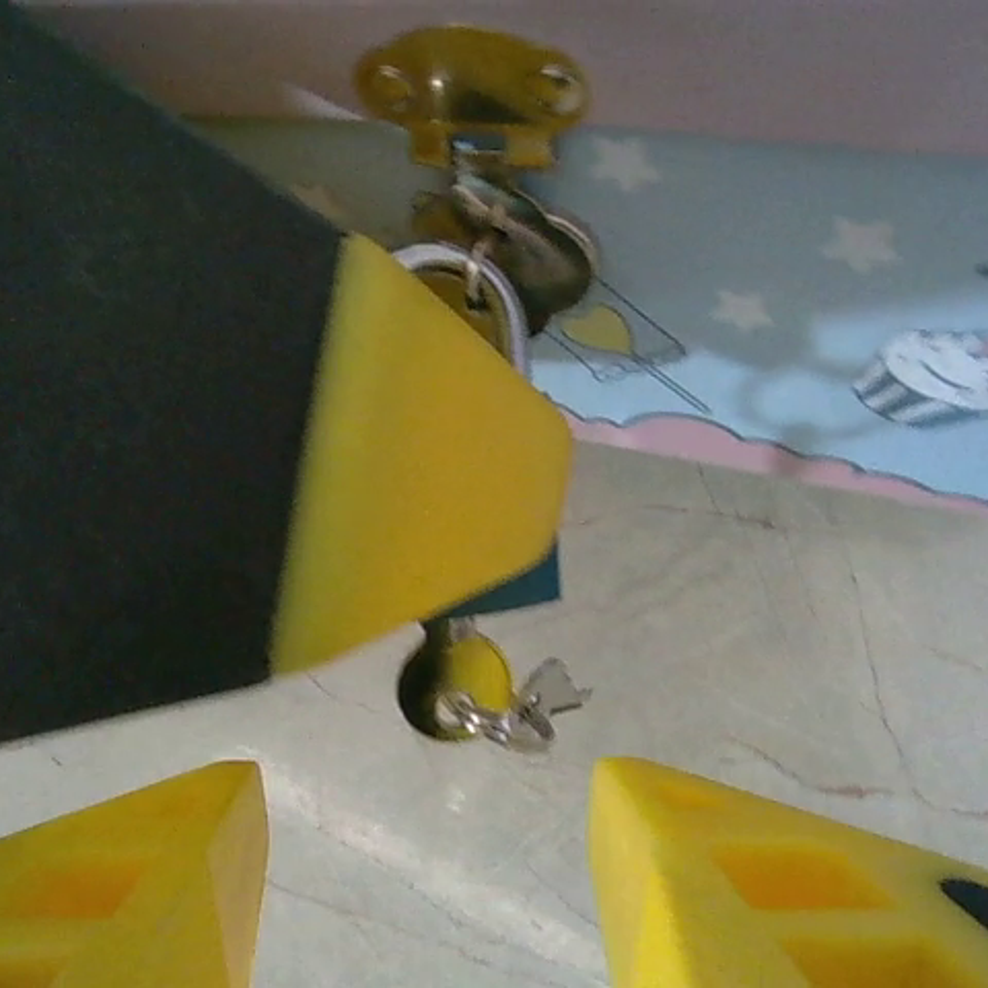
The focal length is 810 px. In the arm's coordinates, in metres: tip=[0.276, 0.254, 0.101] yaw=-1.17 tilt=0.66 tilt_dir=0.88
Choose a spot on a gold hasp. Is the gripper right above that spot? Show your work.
Gold hasp: pixel (472, 87)
Where the gripper would land: (560, 699)
Offset right in the picture ≈ 0.014 m, after correcting for the viewing angle (in raw pixels, the point is left of the landing spot)
Offset up in the picture ≈ 0.071 m
Picture right, in the arm's axes = (cos(yaw), sin(yaw)) = (cos(-1.17), sin(-1.17)) = (0.390, -0.921)
Picture up, in the arm's axes = (-sin(yaw), cos(yaw)) = (0.921, 0.390)
Move = offset right * picture right + offset up * picture up = 0.014 * (0.390, -0.921) + 0.071 * (0.921, 0.390) = (0.071, 0.015) m
New position = tip + move = (0.276, 0.254) + (0.071, 0.015) = (0.347, 0.269) m
Distance to move = sqrt(0.071^2 + 0.015^2) = 0.073 m
Lined up (within 0.02 m)? 0.073 >= 0.02, so no
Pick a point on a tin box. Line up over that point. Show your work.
Tin box: pixel (832, 268)
Where the gripper would land: (560, 699)
Offset right in the picture ≈ 0.046 m
Offset up in the picture ≈ 0.057 m
Picture right, in the arm's axes = (cos(yaw), sin(yaw)) = (cos(-1.17), sin(-1.17)) = (0.390, -0.921)
Picture up, in the arm's axes = (-sin(yaw), cos(yaw)) = (0.921, 0.390)
Move = offset right * picture right + offset up * picture up = 0.046 * (0.390, -0.921) + 0.057 * (0.921, 0.390) = (0.070, -0.020) m
New position = tip + move = (0.276, 0.254) + (0.070, -0.020) = (0.346, 0.234) m
Distance to move = sqrt(0.070^2 + (-0.020)^2) = 0.073 m
Lined up before the move (within 0.02 m)? 0.073 >= 0.02, so no
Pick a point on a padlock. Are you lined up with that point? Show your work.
Padlock: pixel (527, 585)
Where the gripper would land: (560, 699)
Offset right in the picture ≈ 0.014 m, after correcting for the viewing angle (in raw pixels, the point is left of the landing spot)
Offset up in the picture ≈ 0.025 m
Picture right, in the arm's axes = (cos(yaw), sin(yaw)) = (cos(-1.17), sin(-1.17)) = (0.390, -0.921)
Picture up, in the arm's axes = (-sin(yaw), cos(yaw)) = (0.921, 0.390)
Move = offset right * picture right + offset up * picture up = 0.014 * (0.390, -0.921) + 0.025 * (0.921, 0.390) = (0.028, -0.003) m
New position = tip + move = (0.276, 0.254) + (0.028, -0.003) = (0.304, 0.251) m
Distance to move = sqrt(0.028^2 + (-0.003)^2) = 0.028 m
Lined up (within 0.02 m)? 0.028 >= 0.02, so no
